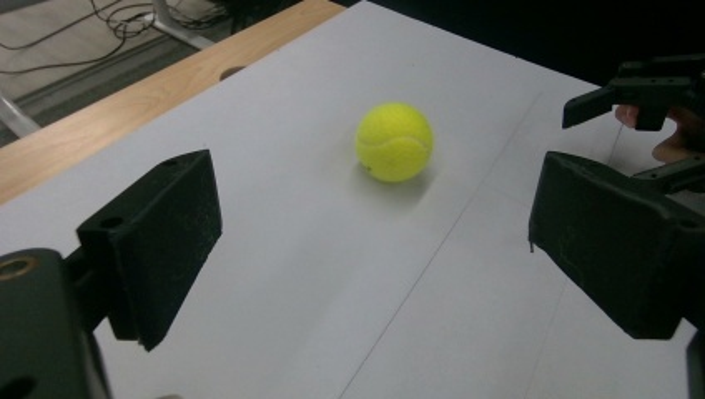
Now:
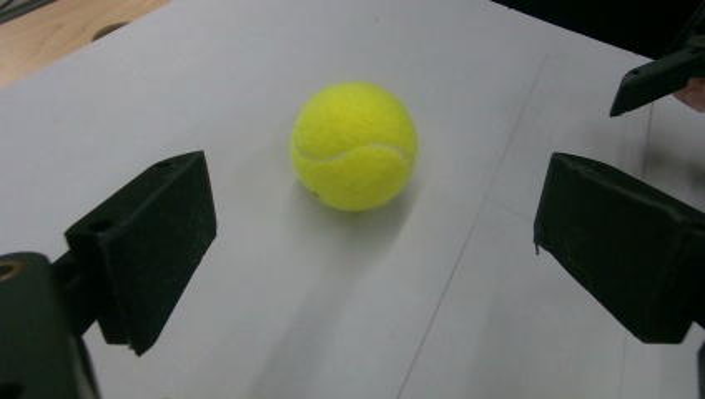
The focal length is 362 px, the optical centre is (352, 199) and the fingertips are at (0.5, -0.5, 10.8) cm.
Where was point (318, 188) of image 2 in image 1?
[370, 164]
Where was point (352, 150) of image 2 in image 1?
[392, 139]
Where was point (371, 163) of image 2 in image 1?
[403, 148]
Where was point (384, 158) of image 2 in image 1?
[411, 145]
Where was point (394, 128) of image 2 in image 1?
[418, 128]
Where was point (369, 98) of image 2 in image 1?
[404, 110]
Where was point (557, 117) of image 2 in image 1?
[543, 134]
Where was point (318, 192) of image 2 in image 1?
[370, 166]
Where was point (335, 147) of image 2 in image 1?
[382, 137]
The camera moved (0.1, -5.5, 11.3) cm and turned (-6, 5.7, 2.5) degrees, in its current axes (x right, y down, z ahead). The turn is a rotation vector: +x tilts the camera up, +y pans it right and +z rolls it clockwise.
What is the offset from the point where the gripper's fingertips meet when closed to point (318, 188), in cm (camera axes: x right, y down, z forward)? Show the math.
Same point in image 1: (370, 164)
Lens distortion: small
Corrected for the turn = (370, 164) rotated by (6, -5.7, -2.5) degrees = (332, 125)
Disparity in y = 125 - 188 = -63 px
Pixels from centre = 125 - 199 = -74 px
Depth = (focal length * move down - pixels from centre * move ahead) / disparity = (362 * (-5.5) - (-74) * 11.3) / (-63) = (-1991 - (-836.2)) / (-63) = -1154.8 / (-63) = 18.3 cm
Right of the camera = (x - centre x) * depth / focal length = (318 - 352) * 18.3 / 362 = -1.7 cm
Down from the camera = (y - centre y) * depth / focal length = (188 - 199) * 18.3 / 362 = -0.6 cm
From the fingertips = (right, down, depth) - fingertips = (-1.7, -0.6, 18.3) - (0.5, -0.5, 10.8) = (-2.2, -0.1, 7.5) cm
Between the fingers? no
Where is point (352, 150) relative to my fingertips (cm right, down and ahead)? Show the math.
Same point in image 1: (392, 139)
Lens distortion: small
Corrected for the turn = (392, 139) rotated by (6, -5.7, -2.5) degrees = (353, 99)
Disparity in y = 99 - 150 = -51 px
Pixels from centre = 99 - 199 = -100 px
Depth = (focal length * move down - pixels from centre * move ahead) / disparity = (362 * (-5.5) - (-100) * 11.3) / (-51) = (-1991 - (-1130)) / (-51) = -861 / (-51) = 16.9 cm
Right of the camera = (x - centre x) * depth / focal length = (352 - 352) * 16.9 / 362 = 0.0 cm
Down from the camera = (y - centre y) * depth / focal length = (150 - 199) * 16.9 / 362 = -2.3 cm
From the fingertips = (right, down, depth) - fingertips = (0.0, -2.3, 16.9) - (0.5, -0.5, 10.8) = (-0.5, -1.8, 6.1) cm
Between the fingers? no
